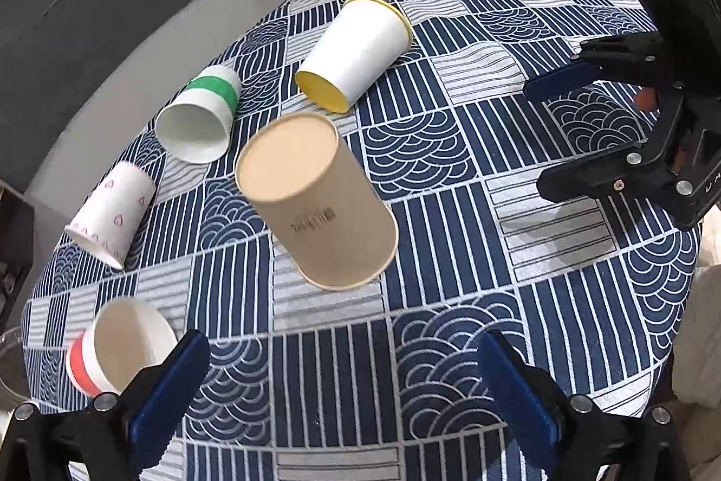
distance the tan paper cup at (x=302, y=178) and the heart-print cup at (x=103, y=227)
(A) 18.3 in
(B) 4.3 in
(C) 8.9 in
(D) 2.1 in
C
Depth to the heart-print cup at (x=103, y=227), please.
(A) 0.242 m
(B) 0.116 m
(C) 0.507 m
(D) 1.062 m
A
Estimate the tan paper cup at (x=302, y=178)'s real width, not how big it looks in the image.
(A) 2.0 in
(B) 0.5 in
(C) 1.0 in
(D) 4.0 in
A
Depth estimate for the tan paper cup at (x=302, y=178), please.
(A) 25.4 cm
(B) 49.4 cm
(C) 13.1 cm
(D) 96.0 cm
C
